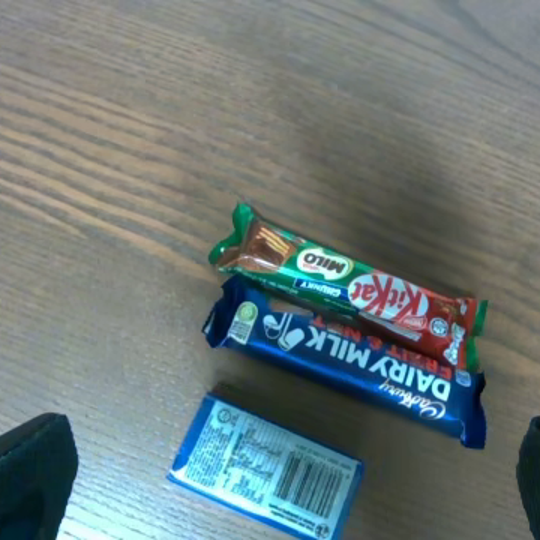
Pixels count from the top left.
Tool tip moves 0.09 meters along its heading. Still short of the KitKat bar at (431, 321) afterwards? Yes
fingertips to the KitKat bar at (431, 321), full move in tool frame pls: Right: 0.067 meters, down: 0.055 meters, forward: 0.131 meters
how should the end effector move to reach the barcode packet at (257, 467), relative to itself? Left: 0.015 meters, down: 0.092 meters, forward: 0.076 meters
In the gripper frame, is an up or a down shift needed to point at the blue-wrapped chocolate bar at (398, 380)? Down
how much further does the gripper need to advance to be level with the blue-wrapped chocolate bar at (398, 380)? Approx. 0.112 meters
